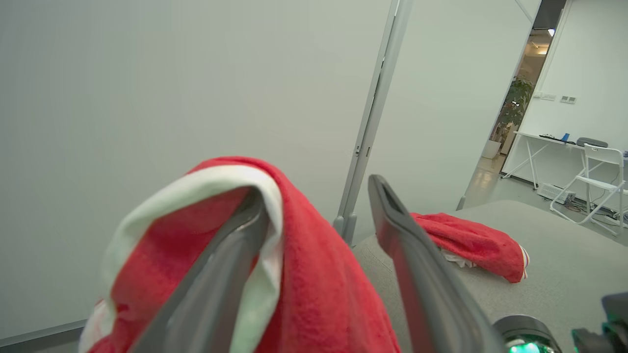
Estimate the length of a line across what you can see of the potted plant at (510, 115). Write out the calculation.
Real size ≈ 128.7 cm
Opposite edges: (493, 158), (525, 79)
Size in pixels = √((525 − 493)² + (158 − 79)²) = 85 px
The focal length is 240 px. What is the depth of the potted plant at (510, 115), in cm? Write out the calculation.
Distance = focal length × real size / size in pixels = 240 × 128.7 / 85 = 363.4 cm
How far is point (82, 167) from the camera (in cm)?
40.2
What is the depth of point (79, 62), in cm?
34.9
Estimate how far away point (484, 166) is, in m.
4.002
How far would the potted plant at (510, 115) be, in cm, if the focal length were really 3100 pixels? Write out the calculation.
Distance = focal length × real size / size in pixels = 3100 × 128.7 / 85 = 4693.8 cm
